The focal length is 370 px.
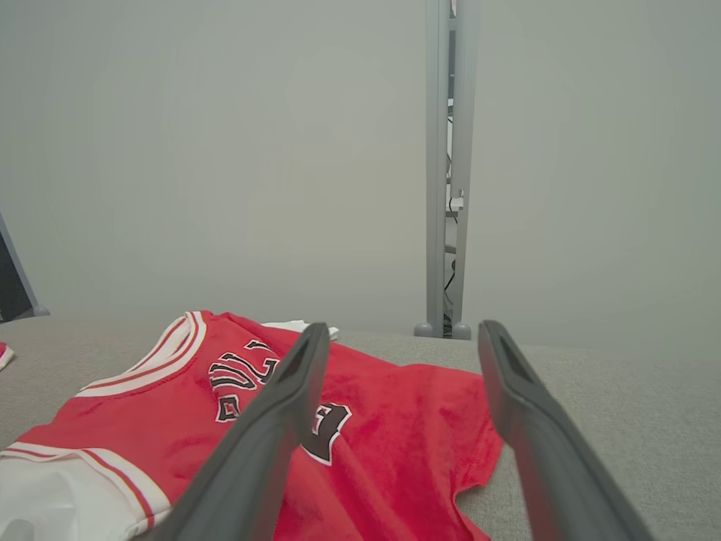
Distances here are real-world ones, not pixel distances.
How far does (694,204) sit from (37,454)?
827 mm

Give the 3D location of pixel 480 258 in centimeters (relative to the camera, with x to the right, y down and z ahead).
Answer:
(21.7, -2.3, 66.1)

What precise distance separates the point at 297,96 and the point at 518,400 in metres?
0.68

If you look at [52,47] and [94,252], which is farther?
[94,252]

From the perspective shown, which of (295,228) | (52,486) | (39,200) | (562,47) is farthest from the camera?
(39,200)

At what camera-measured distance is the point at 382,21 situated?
1.925 feet

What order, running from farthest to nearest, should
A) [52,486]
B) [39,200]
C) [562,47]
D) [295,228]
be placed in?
[39,200]
[295,228]
[562,47]
[52,486]

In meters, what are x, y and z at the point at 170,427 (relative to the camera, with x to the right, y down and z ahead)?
(-0.146, 0.121, 0.288)

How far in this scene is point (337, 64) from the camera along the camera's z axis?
62.3 centimetres

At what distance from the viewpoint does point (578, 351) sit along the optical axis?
15.31 inches

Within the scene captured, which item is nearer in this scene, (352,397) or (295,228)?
(352,397)

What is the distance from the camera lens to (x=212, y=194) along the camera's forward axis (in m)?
0.75

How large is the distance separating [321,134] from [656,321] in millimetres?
674

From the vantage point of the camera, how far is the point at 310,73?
2.091 ft

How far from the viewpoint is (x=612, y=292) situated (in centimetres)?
60.5

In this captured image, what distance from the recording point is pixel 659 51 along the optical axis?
1.612 ft

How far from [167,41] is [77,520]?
28.71 inches

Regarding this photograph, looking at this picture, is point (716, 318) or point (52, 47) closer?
point (716, 318)

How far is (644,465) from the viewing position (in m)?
0.23

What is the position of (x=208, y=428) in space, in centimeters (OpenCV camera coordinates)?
(-11.6, 12.1, 28.5)

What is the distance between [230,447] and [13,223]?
1.13m

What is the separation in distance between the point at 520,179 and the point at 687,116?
24.8cm

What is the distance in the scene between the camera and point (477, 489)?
22.0 cm
